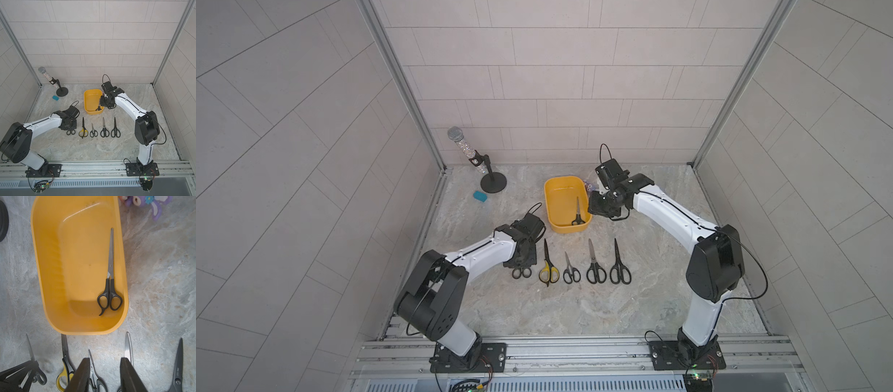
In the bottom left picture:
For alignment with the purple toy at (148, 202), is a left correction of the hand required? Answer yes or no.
No
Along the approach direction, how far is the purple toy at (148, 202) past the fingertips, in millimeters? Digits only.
165
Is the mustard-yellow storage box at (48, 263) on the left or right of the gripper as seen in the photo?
left
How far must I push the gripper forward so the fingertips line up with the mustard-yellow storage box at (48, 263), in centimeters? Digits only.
17.6
